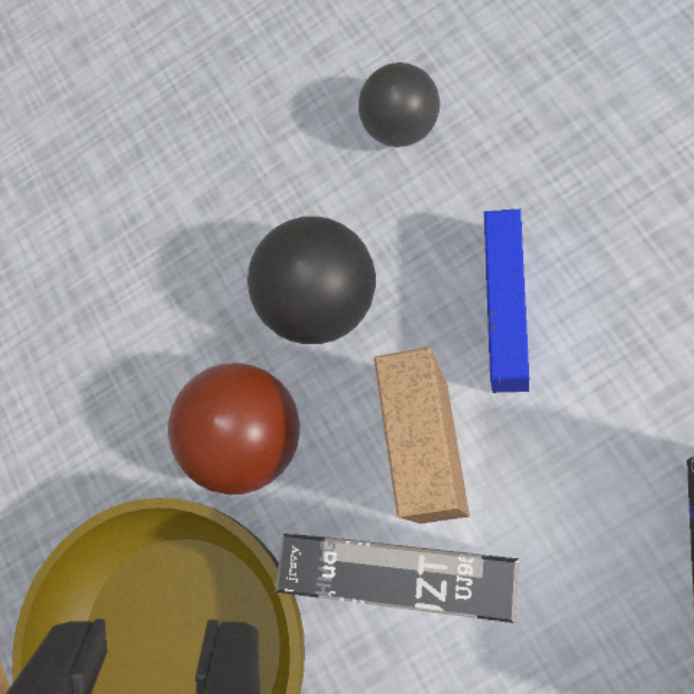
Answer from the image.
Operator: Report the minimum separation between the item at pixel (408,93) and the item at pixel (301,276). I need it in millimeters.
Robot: Approx. 34 mm.
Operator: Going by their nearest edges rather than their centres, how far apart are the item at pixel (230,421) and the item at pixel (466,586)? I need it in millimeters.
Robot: Approx. 19 mm.
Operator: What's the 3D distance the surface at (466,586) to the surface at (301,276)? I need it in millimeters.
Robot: Approx. 96 mm.
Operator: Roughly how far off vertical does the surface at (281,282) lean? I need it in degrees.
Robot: Approx. 67°.
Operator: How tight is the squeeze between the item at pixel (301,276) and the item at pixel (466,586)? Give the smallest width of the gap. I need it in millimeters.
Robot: Approx. 57 mm.
